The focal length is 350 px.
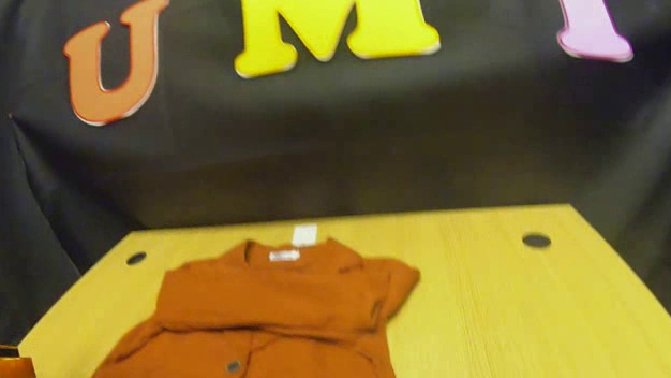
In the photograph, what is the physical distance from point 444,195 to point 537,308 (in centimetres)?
34.6

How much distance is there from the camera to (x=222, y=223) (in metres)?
0.802

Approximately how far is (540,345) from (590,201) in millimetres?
484

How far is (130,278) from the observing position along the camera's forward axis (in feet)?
2.060

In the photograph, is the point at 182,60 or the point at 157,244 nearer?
the point at 182,60

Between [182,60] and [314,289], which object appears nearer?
[314,289]

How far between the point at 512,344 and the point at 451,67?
507 millimetres

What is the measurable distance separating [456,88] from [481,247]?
0.327 metres

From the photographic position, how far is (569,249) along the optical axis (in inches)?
19.88

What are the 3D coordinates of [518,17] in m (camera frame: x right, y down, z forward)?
(0.313, -0.375, 0.492)

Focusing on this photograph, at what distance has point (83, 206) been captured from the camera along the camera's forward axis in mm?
767

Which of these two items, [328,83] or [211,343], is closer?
[211,343]

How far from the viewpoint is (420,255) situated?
0.573 meters

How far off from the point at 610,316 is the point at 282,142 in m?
0.646

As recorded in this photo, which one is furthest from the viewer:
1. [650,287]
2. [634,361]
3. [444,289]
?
[650,287]

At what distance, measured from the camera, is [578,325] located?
0.331 metres

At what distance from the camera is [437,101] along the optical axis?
58.1 cm

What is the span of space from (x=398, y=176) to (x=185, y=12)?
1.961ft

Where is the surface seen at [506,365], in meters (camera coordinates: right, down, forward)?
(0.194, 0.223, 0.307)

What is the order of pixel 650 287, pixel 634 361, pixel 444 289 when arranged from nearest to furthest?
pixel 634 361, pixel 444 289, pixel 650 287

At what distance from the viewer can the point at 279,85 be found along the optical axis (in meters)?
0.603

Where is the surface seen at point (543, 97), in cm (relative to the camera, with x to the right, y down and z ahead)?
(38.1, -21.4, 54.4)

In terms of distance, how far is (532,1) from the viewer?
474mm
